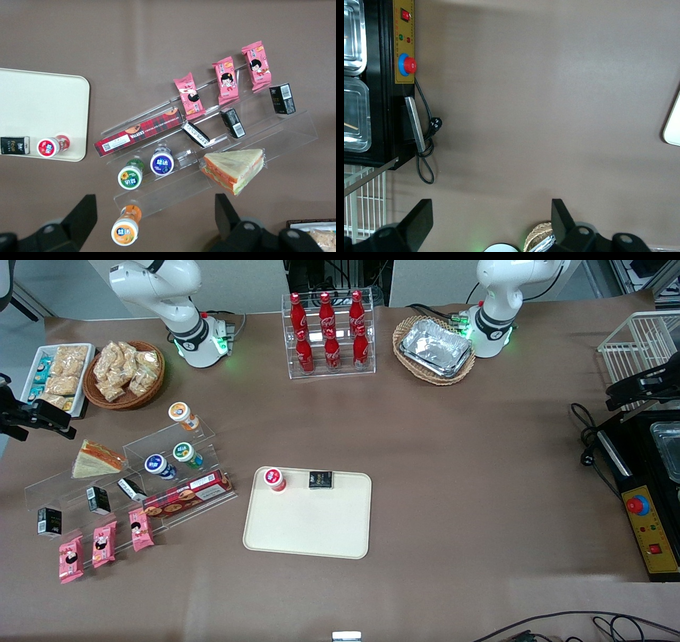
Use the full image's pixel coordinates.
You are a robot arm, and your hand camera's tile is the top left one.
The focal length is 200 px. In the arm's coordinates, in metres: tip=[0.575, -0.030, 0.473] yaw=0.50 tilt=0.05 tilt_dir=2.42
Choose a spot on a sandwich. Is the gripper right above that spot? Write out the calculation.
Sandwich: pixel (234, 169)
Where the gripper would land: (170, 130)
Gap right in the image ≈ 0.135 m
Gap up in the image ≈ -0.058 m
Image right, in the arm's axes = (cos(yaw), sin(yaw)) = (cos(0.50), sin(0.50)) = (0.878, 0.479)
Image up, in the arm's axes = (-sin(yaw), cos(yaw)) = (-0.479, 0.878)
Move = gap right × image right + gap up × image up = 0.135 × (0.878, 0.479) + (-0.058) × (-0.479, 0.878) = (0.146, 0.014) m
New position = tip + move = (0.575, -0.030) + (0.146, 0.014) = (0.721, -0.016) m
Length of the move = √(0.146² + 0.014²) = 0.147 m
Lined up (within 0.02 m)? 0.147 ≥ 0.02, so no
